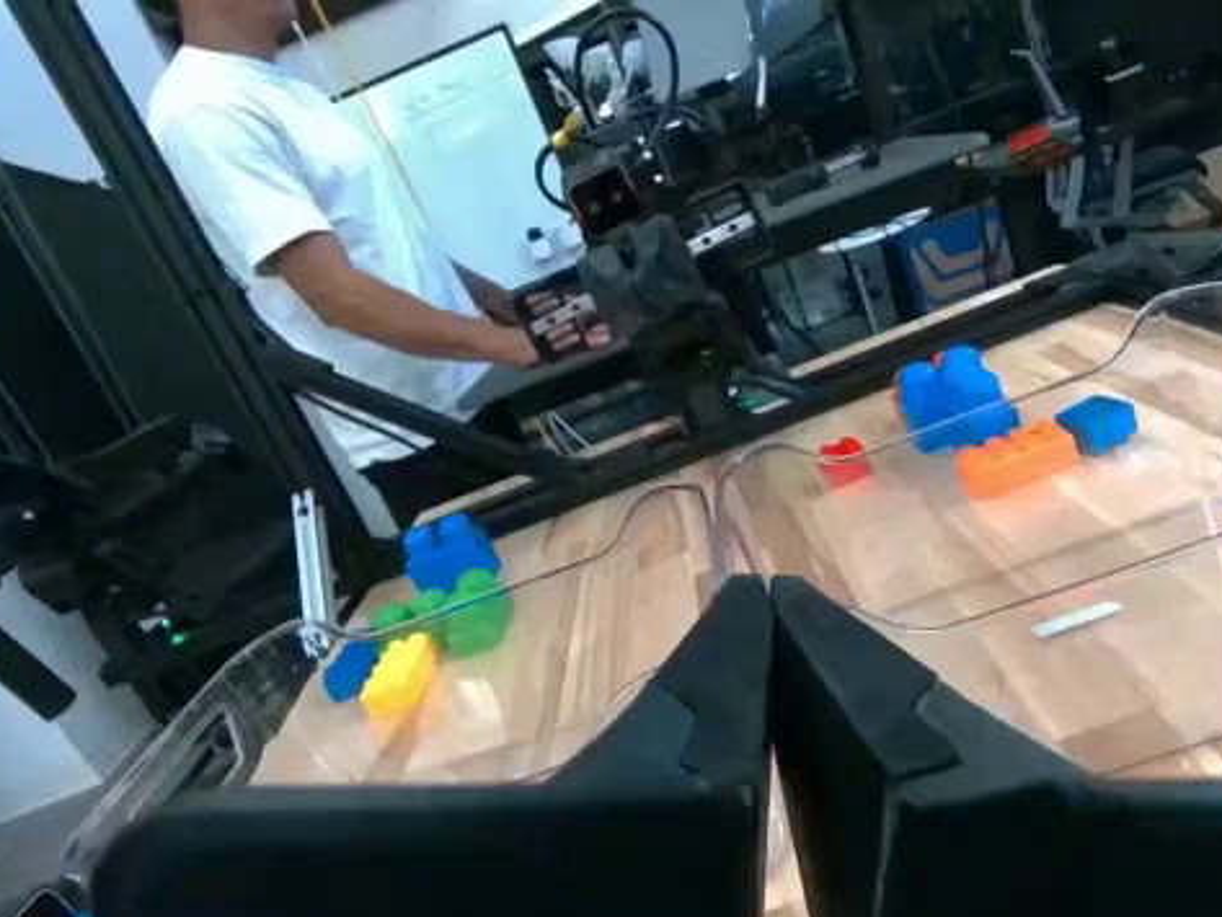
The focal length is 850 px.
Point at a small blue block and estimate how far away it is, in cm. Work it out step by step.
Position in the image: (350, 670)
Edges: (334, 698), (364, 641)
Size in pixels = sqrt((364 - 334)**2 + (698 - 641)**2) = 64 px
Real size ~ 4.7 cm
Distance from the camera = focal length * real size / size in pixels = 850 * 4.7 / 64 = 62.4 cm
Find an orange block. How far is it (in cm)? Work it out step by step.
Position in the image: (1032, 453)
Edges: (962, 479), (1074, 437)
Size in pixels = sqrt((1074 - 962)**2 + (479 - 437)**2) = 120 px
Real size ~ 7.0 cm
Distance from the camera = focal length * real size / size in pixels = 850 * 7.0 / 120 = 49.6 cm
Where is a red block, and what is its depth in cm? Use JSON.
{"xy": [843, 473], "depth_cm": 61.3}
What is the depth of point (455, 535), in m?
0.68
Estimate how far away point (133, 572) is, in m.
0.79
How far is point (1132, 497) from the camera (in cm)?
45.3
